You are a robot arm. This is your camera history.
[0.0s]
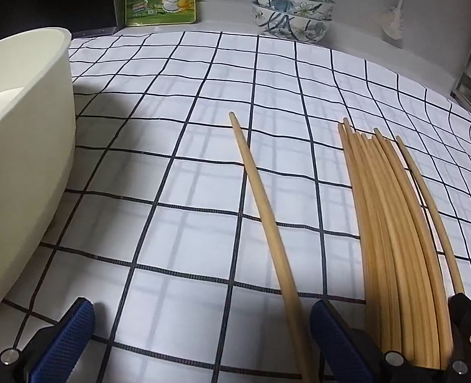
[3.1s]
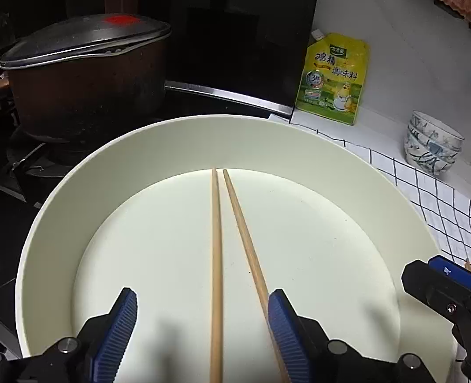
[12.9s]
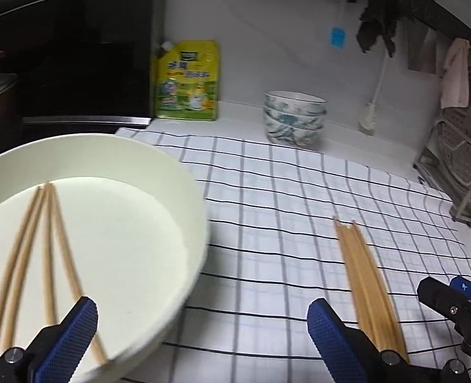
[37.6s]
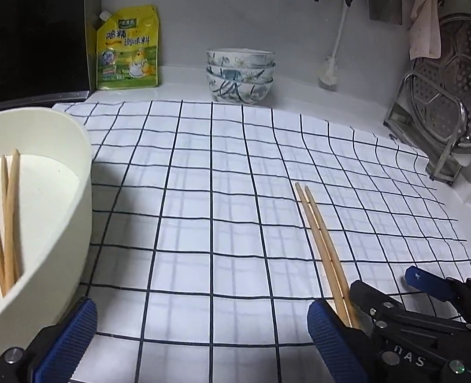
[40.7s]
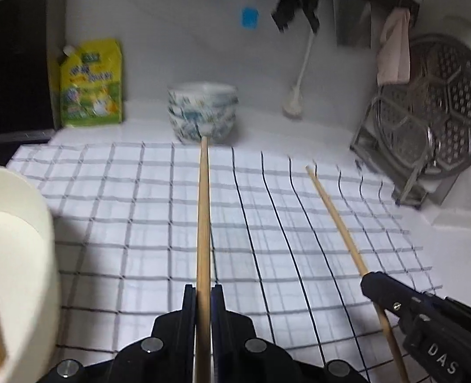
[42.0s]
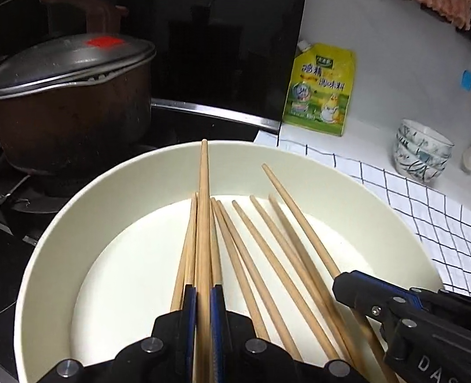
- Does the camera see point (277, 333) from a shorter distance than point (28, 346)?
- no
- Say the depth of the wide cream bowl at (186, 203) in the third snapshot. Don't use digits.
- two hundred forty millimetres
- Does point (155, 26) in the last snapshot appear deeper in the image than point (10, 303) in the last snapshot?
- yes
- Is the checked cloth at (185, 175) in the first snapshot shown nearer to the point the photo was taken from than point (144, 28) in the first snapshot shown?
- yes
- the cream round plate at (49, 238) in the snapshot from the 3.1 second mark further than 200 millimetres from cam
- no
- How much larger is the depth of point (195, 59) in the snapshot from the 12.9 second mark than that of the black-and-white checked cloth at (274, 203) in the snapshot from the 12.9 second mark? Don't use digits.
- one hundred fifty-two millimetres
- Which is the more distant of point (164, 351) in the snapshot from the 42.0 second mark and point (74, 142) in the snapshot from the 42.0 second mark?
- point (74, 142) in the snapshot from the 42.0 second mark
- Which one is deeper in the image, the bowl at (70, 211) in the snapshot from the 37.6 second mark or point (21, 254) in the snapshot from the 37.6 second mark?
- point (21, 254) in the snapshot from the 37.6 second mark
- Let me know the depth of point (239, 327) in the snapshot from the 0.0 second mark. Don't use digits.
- one hundred four millimetres
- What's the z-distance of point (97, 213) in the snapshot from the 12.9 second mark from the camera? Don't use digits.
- two hundred fifty-five millimetres
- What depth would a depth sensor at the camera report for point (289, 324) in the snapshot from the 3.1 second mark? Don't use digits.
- eighty-nine millimetres
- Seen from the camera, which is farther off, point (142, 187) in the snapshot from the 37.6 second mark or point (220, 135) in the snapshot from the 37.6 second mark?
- point (220, 135) in the snapshot from the 37.6 second mark
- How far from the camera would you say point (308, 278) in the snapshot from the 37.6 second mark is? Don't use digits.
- two hundred fifteen millimetres
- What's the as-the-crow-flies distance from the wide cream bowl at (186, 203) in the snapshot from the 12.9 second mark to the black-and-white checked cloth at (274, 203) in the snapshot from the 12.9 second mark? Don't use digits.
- one hundred fifty-three millimetres
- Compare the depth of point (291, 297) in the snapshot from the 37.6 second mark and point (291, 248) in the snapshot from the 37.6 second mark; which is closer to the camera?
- point (291, 297) in the snapshot from the 37.6 second mark
